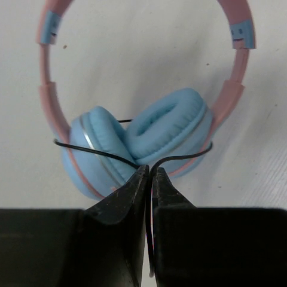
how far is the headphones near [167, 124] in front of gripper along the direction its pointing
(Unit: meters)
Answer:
Roughly 0.070 meters.
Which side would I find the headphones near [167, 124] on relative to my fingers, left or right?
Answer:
Right.
